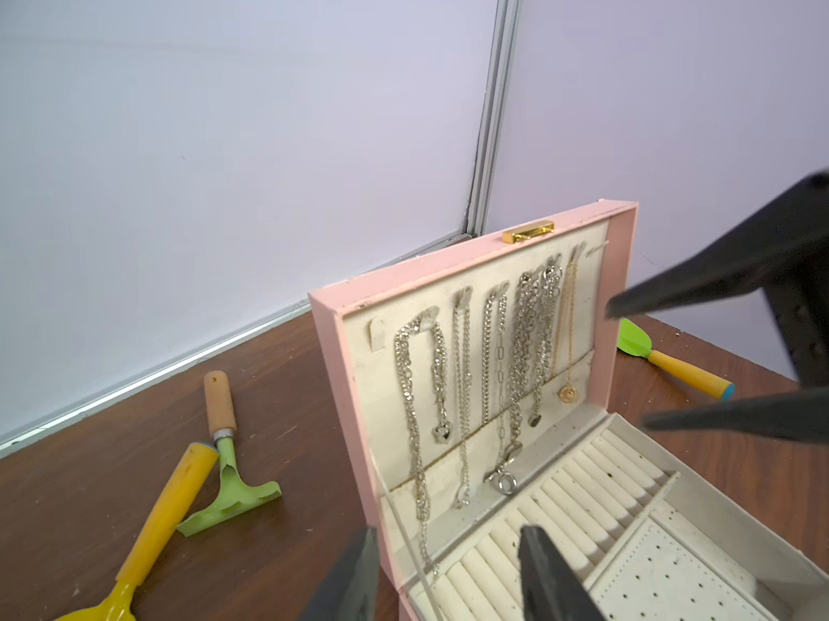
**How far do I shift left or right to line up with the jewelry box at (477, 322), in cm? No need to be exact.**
Right 2 centimeters

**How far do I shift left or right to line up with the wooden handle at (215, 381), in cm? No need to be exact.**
Left 25 centimeters

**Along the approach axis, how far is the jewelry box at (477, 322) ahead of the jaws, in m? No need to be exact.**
0.14 meters

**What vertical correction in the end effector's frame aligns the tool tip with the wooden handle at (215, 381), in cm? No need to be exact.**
Down 14 centimeters

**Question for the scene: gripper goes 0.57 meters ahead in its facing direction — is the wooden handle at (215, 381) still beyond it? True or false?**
False

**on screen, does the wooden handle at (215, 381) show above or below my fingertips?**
Above

